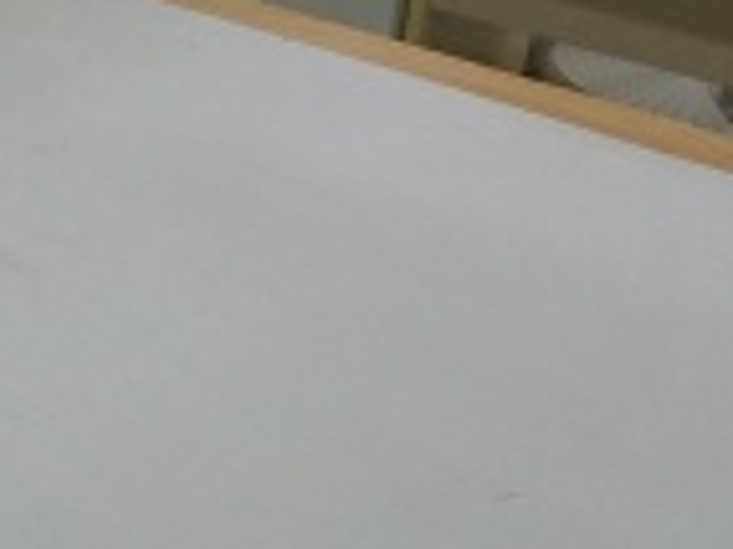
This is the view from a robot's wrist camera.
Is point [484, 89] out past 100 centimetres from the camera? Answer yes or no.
No
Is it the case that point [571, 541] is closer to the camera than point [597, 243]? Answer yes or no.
Yes
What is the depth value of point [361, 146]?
40.1 centimetres
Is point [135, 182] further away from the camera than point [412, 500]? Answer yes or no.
Yes
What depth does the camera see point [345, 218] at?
35.2 centimetres
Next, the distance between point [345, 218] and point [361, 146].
5.7 centimetres
